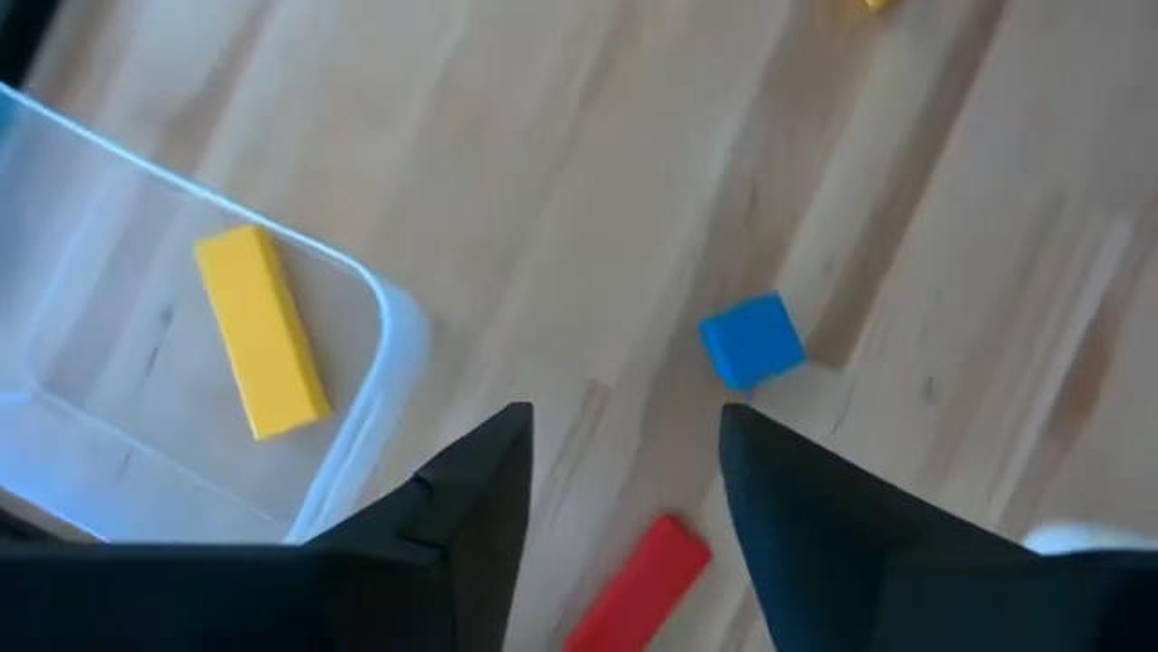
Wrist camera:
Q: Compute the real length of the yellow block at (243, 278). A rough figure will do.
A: 9 cm
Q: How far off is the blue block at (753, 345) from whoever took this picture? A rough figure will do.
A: 24 cm
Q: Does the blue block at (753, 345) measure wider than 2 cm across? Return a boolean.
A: True
